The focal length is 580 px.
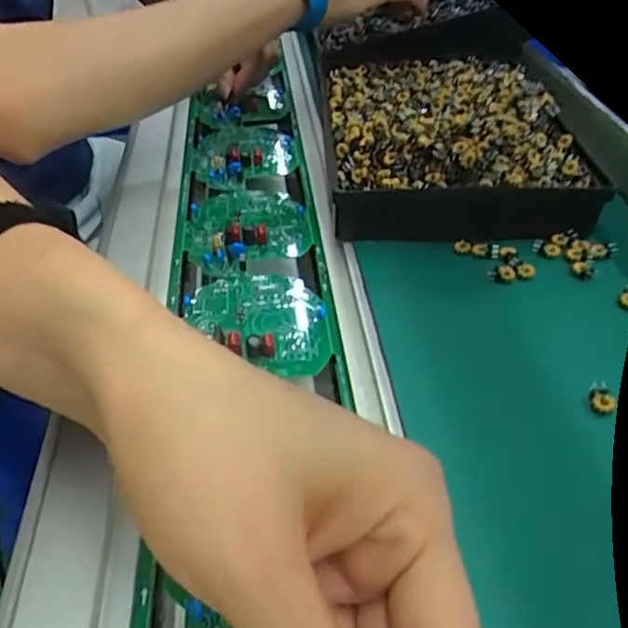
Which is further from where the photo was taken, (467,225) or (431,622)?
(467,225)

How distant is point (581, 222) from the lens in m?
0.344

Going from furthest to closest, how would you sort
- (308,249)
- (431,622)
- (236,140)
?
(236,140)
(308,249)
(431,622)

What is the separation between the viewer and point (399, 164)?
0.350 m

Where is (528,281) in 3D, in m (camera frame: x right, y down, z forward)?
(0.121, -0.018, 0.327)

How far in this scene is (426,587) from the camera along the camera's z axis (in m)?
0.134

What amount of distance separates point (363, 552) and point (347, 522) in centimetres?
1.1

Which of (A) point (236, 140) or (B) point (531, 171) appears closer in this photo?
(B) point (531, 171)

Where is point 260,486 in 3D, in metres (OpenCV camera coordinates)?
(-0.012, 0.038, 0.129)

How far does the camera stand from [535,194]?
330 mm

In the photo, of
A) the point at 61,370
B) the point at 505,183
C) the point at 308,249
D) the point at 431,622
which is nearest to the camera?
the point at 431,622

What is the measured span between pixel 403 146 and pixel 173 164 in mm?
181

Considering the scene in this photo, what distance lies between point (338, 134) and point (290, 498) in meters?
0.292

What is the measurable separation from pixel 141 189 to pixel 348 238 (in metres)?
0.161

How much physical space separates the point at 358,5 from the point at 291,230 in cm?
18.9

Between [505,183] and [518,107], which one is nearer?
[505,183]

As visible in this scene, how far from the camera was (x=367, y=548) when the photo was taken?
142 mm

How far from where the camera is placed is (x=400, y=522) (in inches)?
5.41

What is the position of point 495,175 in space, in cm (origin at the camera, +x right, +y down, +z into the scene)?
(10.4, -7.9, 33.2)

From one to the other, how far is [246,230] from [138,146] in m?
0.126

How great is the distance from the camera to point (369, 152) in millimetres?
359

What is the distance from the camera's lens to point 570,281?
1.063ft

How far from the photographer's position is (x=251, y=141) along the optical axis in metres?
0.476
